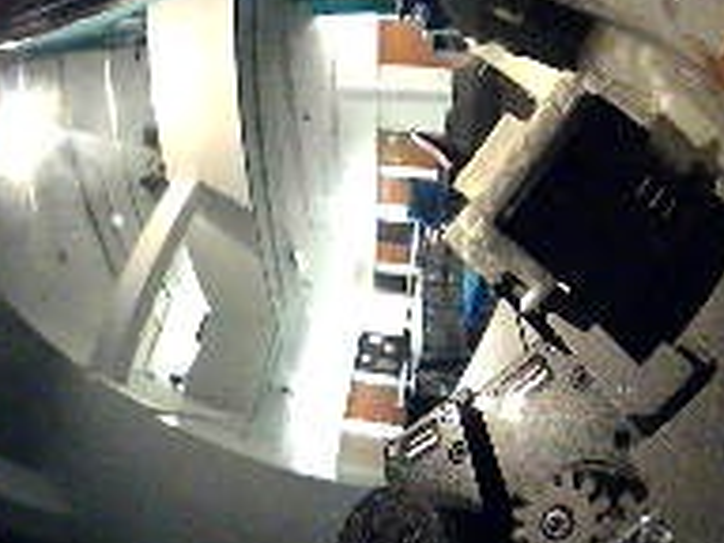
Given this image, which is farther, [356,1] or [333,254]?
[333,254]

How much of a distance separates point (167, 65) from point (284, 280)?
10.750 ft

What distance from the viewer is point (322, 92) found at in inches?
164.45

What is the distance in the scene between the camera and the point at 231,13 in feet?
6.447

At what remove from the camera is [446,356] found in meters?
2.274

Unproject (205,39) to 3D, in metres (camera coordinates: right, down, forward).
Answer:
(-1.708, -2.399, 2.148)

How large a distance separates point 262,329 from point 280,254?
112.1cm

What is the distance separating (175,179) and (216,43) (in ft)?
6.092

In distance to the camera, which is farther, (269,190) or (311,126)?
(311,126)

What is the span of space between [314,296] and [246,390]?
209.2 centimetres

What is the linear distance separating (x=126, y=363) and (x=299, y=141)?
363.0 centimetres

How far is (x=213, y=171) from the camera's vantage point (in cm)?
305.4

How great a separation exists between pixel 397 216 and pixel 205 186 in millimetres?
3598

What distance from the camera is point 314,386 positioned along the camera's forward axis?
4.654 m

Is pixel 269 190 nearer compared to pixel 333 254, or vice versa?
pixel 269 190

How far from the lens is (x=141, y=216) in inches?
136.95

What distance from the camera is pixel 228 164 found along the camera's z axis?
9.687 ft

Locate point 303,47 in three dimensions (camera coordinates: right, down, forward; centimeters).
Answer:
(-89.9, -328.2, 335.4)

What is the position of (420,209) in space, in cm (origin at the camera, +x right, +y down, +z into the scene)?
(60.2, -63.3, 282.7)

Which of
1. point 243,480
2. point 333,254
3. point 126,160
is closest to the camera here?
point 243,480

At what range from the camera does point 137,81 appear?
2715 mm

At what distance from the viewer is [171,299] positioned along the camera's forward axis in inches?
166.17

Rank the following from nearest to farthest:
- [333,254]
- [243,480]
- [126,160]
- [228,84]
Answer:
1. [243,480]
2. [228,84]
3. [126,160]
4. [333,254]
